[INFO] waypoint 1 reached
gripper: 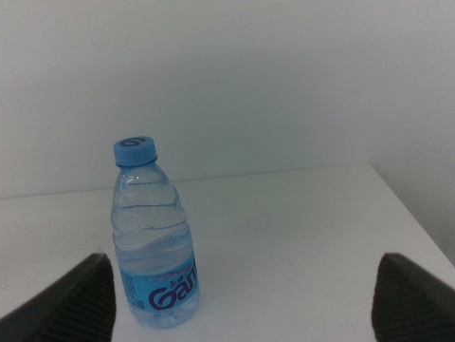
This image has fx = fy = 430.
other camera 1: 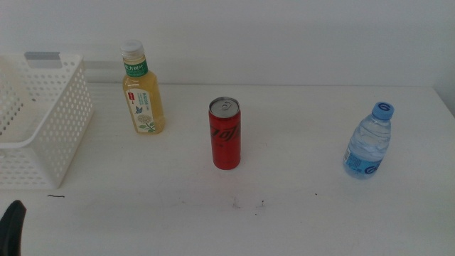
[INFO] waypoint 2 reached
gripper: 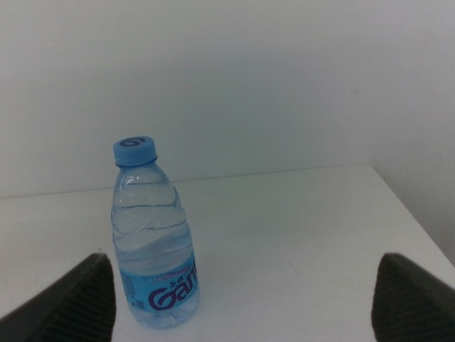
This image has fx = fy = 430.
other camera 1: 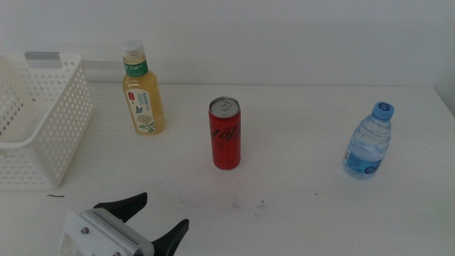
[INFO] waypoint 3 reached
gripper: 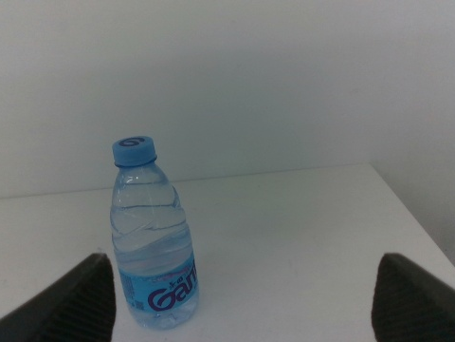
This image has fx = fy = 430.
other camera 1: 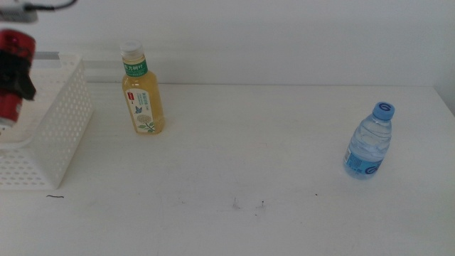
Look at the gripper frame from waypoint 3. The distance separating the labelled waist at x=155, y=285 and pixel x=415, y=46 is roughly forty-eight centimetres.
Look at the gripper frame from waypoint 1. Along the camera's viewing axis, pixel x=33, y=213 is sixty-one centimetres out.
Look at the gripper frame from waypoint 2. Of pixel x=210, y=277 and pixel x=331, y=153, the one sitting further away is pixel x=331, y=153.
